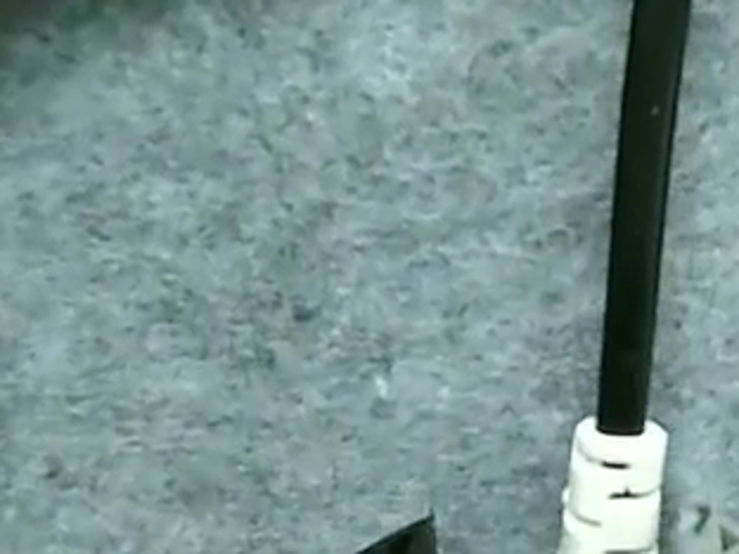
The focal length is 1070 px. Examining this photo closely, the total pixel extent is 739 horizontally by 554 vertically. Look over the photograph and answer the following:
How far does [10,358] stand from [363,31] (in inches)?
2.09

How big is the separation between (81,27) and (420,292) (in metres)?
0.042

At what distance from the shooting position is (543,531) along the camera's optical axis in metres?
0.126

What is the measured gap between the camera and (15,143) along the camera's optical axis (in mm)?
115

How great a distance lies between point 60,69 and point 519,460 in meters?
0.064

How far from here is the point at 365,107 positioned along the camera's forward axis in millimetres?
111

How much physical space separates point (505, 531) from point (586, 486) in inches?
0.56

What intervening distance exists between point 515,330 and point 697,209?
2.3 cm

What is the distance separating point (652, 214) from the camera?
4.26 inches

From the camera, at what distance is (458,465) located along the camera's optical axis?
123 millimetres

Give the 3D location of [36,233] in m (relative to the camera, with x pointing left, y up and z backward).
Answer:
(0.034, 0.004, -0.118)

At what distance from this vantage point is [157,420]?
12.4 centimetres

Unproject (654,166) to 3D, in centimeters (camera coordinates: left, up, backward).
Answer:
(-2.9, 1.1, -10.7)

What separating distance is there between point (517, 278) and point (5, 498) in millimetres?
65

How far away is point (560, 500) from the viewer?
0.124 m

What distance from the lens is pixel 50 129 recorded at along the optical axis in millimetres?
114

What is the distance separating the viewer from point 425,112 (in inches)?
4.33

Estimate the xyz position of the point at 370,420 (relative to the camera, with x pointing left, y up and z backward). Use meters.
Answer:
(0.000, -0.016, -0.122)
